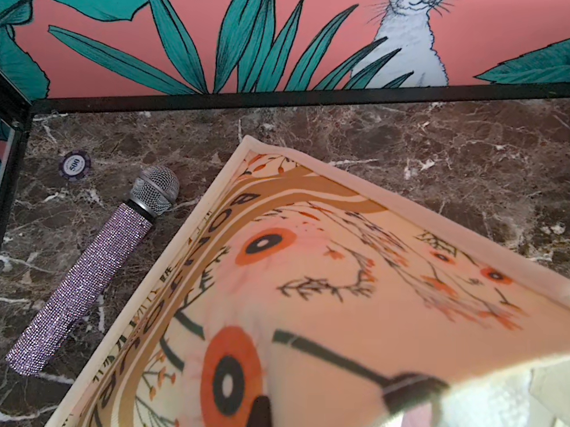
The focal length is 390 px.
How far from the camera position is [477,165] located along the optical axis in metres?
0.488

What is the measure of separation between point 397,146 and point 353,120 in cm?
6.7

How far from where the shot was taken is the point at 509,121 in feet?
1.670

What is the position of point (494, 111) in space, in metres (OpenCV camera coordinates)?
(0.276, -0.128, 0.515)

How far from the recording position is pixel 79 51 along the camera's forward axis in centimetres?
47.9

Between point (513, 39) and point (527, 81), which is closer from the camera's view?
point (513, 39)

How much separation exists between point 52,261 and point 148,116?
0.207m

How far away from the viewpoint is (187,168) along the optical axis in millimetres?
493

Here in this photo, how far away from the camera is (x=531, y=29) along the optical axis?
0.472m

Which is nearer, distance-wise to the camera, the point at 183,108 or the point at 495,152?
the point at 495,152

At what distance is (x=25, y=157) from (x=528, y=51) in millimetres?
666

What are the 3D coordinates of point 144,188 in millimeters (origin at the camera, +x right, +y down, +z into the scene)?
(-158, -27, 433)

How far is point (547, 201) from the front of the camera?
1.543 feet

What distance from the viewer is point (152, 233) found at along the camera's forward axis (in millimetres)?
466

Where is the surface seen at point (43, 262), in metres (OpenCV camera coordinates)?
(-0.282, 0.052, 0.456)

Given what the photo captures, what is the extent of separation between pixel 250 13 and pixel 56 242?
0.339 meters

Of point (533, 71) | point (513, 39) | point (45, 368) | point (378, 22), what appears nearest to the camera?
point (45, 368)

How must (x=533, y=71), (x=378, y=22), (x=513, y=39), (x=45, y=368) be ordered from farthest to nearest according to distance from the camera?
1. (x=533, y=71)
2. (x=513, y=39)
3. (x=378, y=22)
4. (x=45, y=368)

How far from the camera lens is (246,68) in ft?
1.686

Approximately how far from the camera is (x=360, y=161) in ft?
1.618

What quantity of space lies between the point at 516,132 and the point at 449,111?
8.5cm

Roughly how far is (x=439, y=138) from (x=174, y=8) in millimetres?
353

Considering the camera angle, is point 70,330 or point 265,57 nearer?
point 70,330
